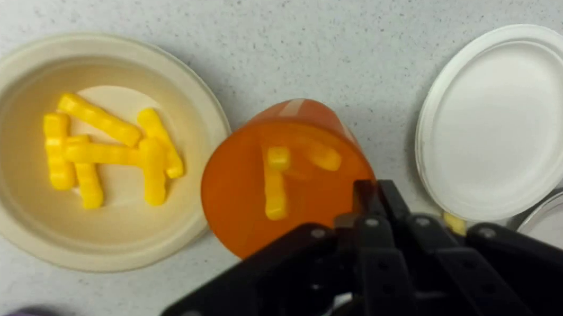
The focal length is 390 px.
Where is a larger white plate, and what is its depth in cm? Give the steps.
Position in the image: (507, 120)
Edges: (456, 216), (549, 29)
Apparent size = sqrt((549 - 456)^2 + (216 - 29)^2) = 209 px
Actual size: about 18.3 cm
Depth = focal length * actual size / apparent size = 390 * 18.3 / 209 = 34.1 cm
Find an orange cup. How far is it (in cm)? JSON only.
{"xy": [234, 195], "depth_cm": 17.8}
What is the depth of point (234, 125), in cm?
30.0
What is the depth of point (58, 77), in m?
0.239
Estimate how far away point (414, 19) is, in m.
0.313
